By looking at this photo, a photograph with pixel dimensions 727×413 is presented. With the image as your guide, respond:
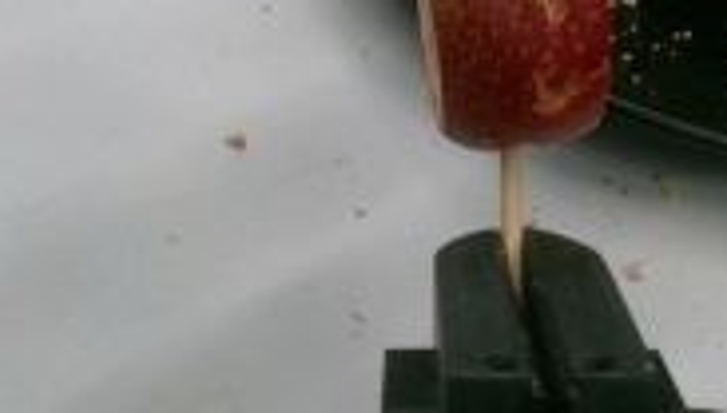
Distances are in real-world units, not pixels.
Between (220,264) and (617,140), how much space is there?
0.099 m

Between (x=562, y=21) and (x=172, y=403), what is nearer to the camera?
(x=562, y=21)

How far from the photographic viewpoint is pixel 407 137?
0.651 feet

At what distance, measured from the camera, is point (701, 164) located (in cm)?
20.3

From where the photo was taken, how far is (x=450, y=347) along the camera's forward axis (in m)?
0.082

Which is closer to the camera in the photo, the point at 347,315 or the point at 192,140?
the point at 347,315

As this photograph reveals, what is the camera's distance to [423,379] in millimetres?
86

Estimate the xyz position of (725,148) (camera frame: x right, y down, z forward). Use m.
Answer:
(0.075, -0.012, 0.175)

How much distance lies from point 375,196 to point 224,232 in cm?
3.3

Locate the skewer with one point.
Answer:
(514, 200)

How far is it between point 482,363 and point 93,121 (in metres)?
0.136

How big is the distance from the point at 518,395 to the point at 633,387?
10mm

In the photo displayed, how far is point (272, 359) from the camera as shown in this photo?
0.517 ft

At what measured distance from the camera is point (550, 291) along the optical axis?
0.294 ft

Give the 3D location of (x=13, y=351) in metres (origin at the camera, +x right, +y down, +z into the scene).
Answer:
(-0.061, 0.026, 0.154)

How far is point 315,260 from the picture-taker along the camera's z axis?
173mm

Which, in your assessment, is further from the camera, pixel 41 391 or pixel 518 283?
pixel 41 391

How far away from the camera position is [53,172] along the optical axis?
7.14 inches
